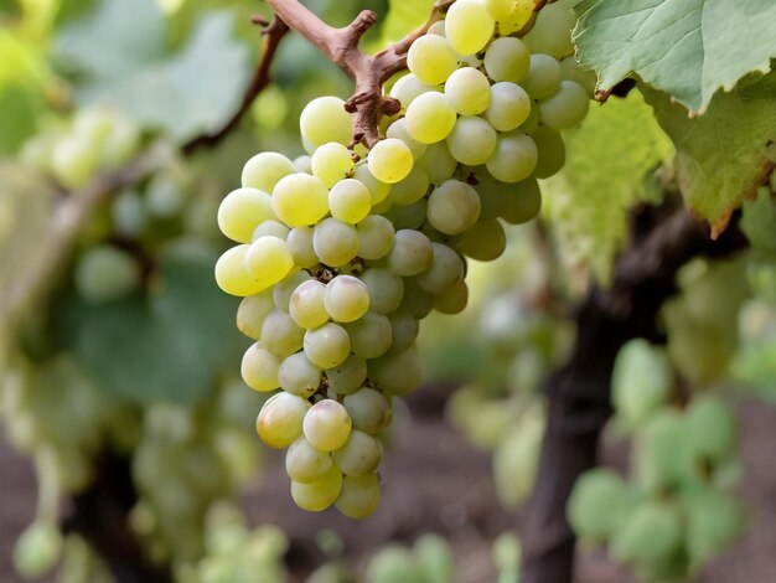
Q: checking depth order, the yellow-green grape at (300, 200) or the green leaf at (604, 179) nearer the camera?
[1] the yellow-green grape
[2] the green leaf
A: 1
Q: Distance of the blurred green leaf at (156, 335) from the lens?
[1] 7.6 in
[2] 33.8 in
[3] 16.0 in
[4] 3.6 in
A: 2
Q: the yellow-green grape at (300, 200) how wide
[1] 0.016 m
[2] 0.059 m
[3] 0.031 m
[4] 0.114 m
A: 1
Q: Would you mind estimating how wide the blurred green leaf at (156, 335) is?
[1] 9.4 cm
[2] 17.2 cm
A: 1
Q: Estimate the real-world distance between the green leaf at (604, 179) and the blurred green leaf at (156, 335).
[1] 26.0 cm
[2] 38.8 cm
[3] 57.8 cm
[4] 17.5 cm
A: 2
